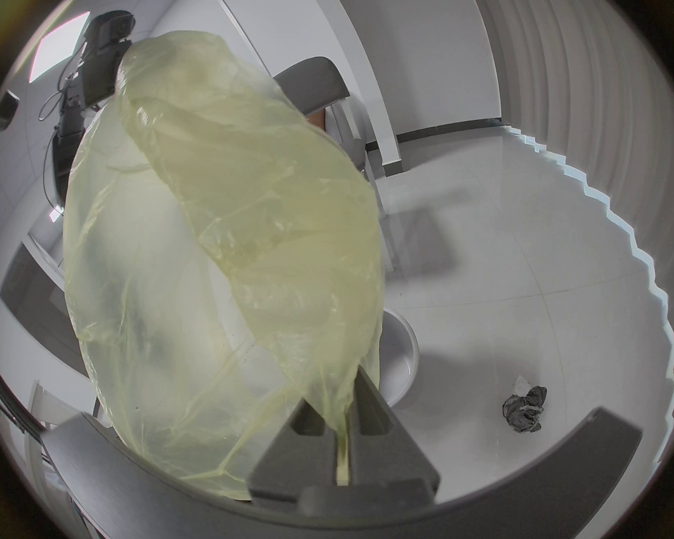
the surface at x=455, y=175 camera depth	94 cm
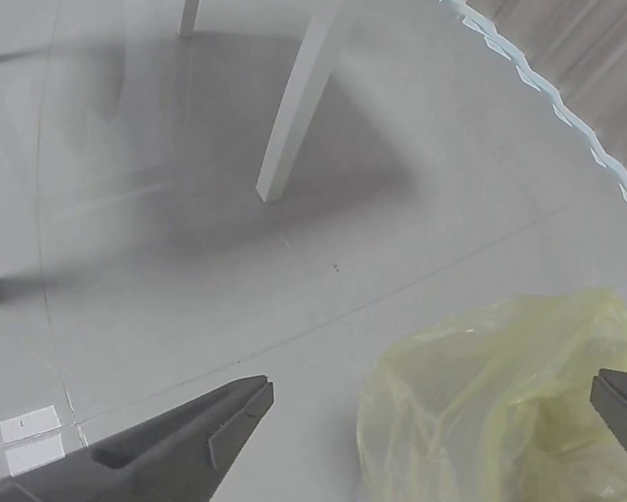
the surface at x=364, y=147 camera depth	56 cm
